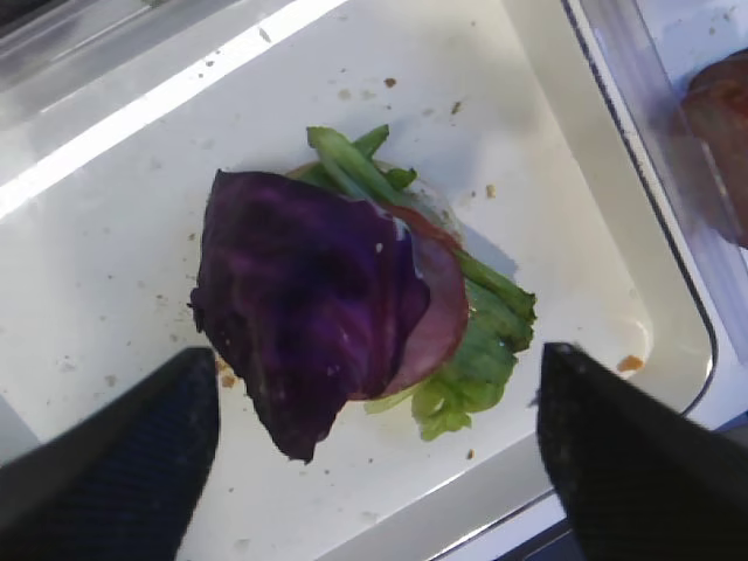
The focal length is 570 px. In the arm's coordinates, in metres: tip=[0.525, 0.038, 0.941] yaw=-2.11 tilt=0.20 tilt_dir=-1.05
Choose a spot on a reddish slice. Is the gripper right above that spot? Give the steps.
Reddish slice: at (443, 311)
Spot straight below the gripper: (360, 317)
Error right in the picture ≈ 0.026 m
Error up in the picture ≈ -0.001 m
Picture right, in the arm's axes = (cos(yaw), sin(yaw)) = (cos(-2.11), sin(-2.11)) = (-0.513, -0.858)
Picture up, in the arm's axes = (-sin(yaw), cos(yaw)) = (0.858, -0.513)
Move = error right × picture right + error up × picture up = 0.026 × (-0.513, -0.858) + (-0.001) × (0.858, -0.513) = (-0.014, -0.022) m
Target = tip + move = (0.525, 0.038) + (-0.014, -0.022) = (0.511, 0.016) m
Length of the move = √((-0.014)² + (-0.022)²) = 0.026 m
Lined up (within 0.02 m)? 0.026 ≥ 0.02, so no
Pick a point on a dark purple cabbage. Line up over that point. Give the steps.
Dark purple cabbage: at (303, 292)
Spot straight below the gripper: (360, 317)
Error right in the picture ≈ -0.016 m
Error up in the picture ≈ 0.008 m
Picture right, in the arm's axes = (cos(yaw), sin(yaw)) = (cos(-2.11), sin(-2.11)) = (-0.513, -0.858)
Picture up, in the arm's axes = (-sin(yaw), cos(yaw)) = (0.858, -0.513)
Move = error right × picture right + error up × picture up = -0.016 × (-0.513, -0.858) + 0.008 × (0.858, -0.513) = (0.015, 0.010) m
Target = tip + move = (0.525, 0.038) + (0.015, 0.010) = (0.540, 0.048) m
Length of the move = √(0.015² + 0.010²) = 0.018 m
Lined up before moving (within 0.02 m)? 0.018 < 0.02, so yes
